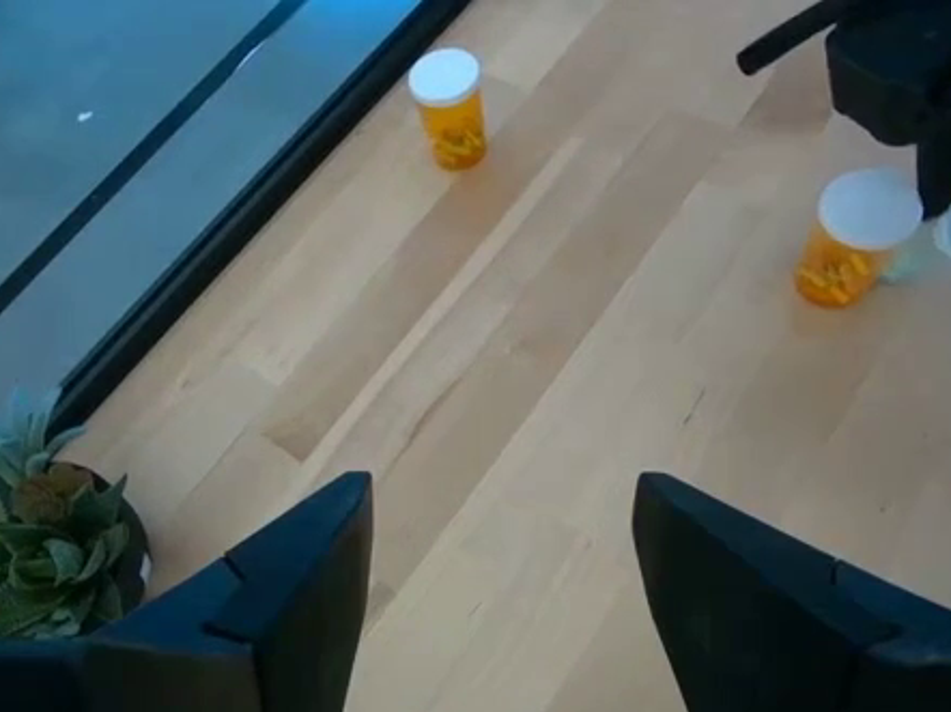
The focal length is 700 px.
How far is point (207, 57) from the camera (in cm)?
201.8
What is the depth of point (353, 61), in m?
1.890
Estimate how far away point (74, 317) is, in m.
1.674
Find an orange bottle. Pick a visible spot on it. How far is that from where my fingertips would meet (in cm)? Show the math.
Where the fingertips would meet: pixel (503, 514), depth ≈ 11.0 cm
Orange bottle: pixel (444, 76), depth ≈ 43.8 cm
Ahead = object depth - fingertip depth = 43.8 - 11.0 = 32.8 cm
Right of the fingertips ≈ -0.7 cm
Down from the fingertips ≈ -21.9 cm
Distance = √(ahead² + right² + down²) = √(32.8² + (-0.7)² + (-21.9)²) = 39.4 cm
